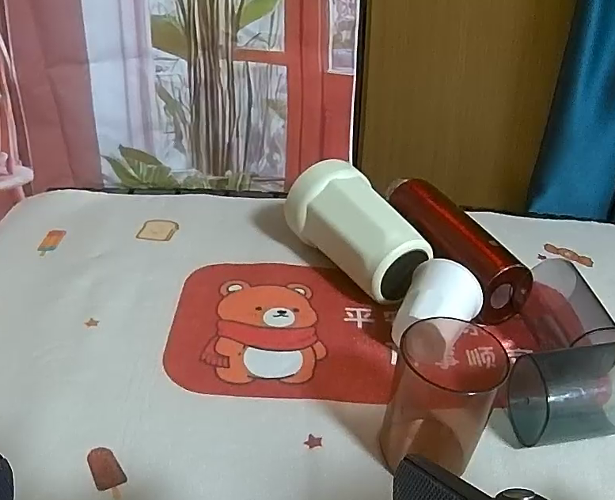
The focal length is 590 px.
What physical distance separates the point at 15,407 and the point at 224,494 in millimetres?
174

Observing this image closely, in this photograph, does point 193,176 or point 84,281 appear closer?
point 84,281

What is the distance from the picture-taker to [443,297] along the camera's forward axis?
45.1cm

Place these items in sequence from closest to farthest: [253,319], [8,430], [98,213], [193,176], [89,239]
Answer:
[8,430] < [253,319] < [89,239] < [98,213] < [193,176]

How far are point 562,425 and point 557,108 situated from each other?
42.1 centimetres

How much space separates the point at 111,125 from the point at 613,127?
684mm

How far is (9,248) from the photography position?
58.0 cm

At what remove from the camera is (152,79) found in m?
0.80

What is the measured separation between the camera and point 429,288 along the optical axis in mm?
458

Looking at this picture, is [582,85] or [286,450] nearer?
[286,450]

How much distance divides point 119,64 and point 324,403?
58.8cm

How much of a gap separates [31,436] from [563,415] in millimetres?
371

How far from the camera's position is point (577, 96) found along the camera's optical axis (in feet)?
2.06

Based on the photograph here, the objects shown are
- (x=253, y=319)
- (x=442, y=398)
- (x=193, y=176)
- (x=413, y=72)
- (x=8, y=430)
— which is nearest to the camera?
(x=442, y=398)

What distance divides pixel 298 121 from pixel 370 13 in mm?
196

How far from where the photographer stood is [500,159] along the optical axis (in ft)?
2.50

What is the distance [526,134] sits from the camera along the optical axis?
2.375 feet

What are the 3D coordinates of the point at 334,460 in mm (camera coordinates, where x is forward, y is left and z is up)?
(375, -21, -138)

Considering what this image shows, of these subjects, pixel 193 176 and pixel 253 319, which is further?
pixel 193 176

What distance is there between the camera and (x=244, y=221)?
0.65 meters

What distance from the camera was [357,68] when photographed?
2.794 ft

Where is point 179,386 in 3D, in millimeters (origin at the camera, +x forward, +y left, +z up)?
(422, 94, -101)

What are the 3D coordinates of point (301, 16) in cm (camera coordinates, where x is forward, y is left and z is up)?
(79.6, -0.2, 33.2)
